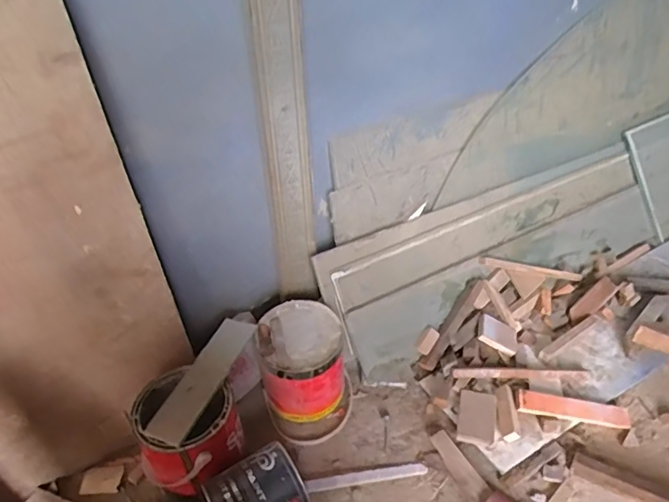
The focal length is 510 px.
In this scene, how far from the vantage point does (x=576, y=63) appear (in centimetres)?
109.7

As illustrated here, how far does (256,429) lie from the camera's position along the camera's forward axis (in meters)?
0.957

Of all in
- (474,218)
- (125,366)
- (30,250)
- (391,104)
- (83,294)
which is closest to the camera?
(30,250)

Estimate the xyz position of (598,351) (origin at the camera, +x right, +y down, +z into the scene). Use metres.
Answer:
(0.523, 0.198, 1.011)

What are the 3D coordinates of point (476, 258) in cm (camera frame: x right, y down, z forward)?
(29.3, 1.6, 105.6)

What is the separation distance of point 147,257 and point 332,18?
1.533 ft

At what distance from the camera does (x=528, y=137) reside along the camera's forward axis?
3.600 feet

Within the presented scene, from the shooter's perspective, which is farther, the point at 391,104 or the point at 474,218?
the point at 474,218

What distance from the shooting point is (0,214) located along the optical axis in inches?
24.83

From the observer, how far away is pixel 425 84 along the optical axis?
0.961 meters

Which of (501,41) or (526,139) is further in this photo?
(526,139)

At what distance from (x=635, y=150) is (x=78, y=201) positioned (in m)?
1.236

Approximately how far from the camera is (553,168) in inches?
45.88

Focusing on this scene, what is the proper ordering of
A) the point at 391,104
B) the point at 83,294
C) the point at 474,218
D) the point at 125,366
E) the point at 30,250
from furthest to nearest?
the point at 474,218, the point at 391,104, the point at 125,366, the point at 83,294, the point at 30,250

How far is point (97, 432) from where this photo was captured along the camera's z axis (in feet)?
2.805

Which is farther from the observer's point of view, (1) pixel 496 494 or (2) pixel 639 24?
(2) pixel 639 24

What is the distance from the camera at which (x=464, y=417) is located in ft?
2.889

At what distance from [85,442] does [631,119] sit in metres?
1.366

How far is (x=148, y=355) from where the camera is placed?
2.741ft

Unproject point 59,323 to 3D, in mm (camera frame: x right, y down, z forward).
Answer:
(-396, 104, 734)

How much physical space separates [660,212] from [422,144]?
71.4 cm

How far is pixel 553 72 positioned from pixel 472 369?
642mm

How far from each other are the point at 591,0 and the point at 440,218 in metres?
0.549
